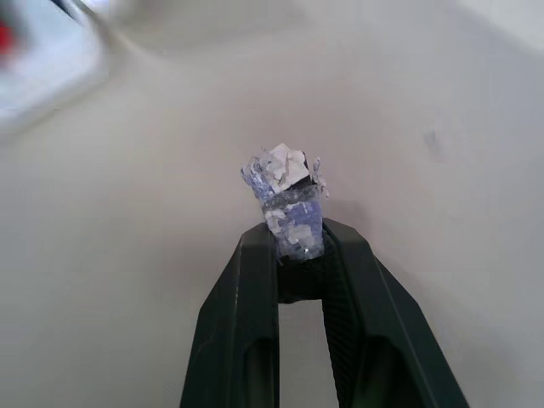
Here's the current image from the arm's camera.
(1) Where in the image can you see a small crumpled whitish-blue scrap?
Solution: 286,200
(2) Tell me if the spot at pixel 317,249 is beyond 62 millimeters from the camera.
Solution: Yes
